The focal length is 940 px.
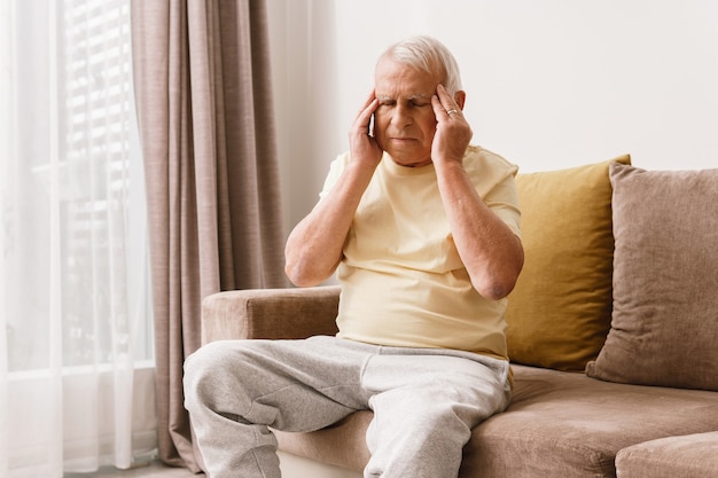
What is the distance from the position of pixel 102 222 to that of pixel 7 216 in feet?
1.06

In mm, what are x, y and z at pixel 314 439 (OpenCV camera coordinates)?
(-91, 415, 1945)

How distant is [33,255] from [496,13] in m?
1.62

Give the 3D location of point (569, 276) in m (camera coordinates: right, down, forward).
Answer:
(0.50, 0.09, 2.24)

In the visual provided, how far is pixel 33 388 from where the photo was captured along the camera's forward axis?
2.97 m

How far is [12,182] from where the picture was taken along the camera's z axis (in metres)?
2.93

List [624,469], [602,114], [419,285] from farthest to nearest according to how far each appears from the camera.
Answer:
1. [602,114]
2. [419,285]
3. [624,469]

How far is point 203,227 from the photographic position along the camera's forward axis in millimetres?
3191

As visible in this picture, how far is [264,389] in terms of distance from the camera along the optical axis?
72.1 inches

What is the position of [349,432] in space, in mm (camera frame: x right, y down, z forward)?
(-19, 384, 1861)

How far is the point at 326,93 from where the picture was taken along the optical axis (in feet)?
11.7

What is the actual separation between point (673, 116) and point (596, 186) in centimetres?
33

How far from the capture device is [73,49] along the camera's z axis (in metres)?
3.08

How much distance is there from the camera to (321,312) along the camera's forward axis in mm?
2338

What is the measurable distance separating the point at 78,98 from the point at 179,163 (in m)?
0.39

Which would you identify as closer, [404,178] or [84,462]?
[404,178]

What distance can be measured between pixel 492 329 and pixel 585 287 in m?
0.40

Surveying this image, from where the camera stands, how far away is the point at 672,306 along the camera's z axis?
2.02 m

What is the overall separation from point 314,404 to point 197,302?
4.78 ft

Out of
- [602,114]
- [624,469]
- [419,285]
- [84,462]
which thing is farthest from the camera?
[84,462]

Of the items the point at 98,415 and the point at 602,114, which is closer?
the point at 602,114

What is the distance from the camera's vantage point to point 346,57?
3469mm
